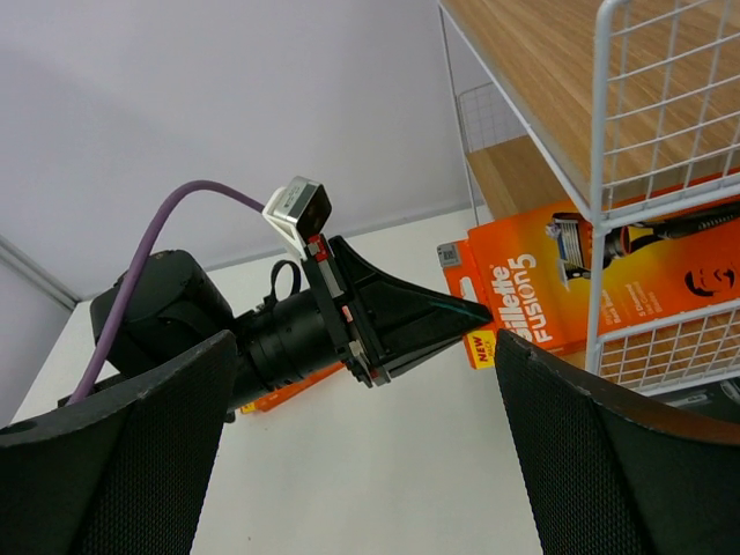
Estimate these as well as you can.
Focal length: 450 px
| nearer item, pixel (490, 493) vs pixel (614, 37) | Pixel (614, 37) |
| depth reading for pixel (306, 320) | 299 mm |
| estimated 3D distance, pixel (43, 324) to pixel (156, 420) | 1102 mm |
| pixel (43, 324) distance from viewpoint | 973 mm |
| viewer distance to pixel (503, 513) | 471 mm |
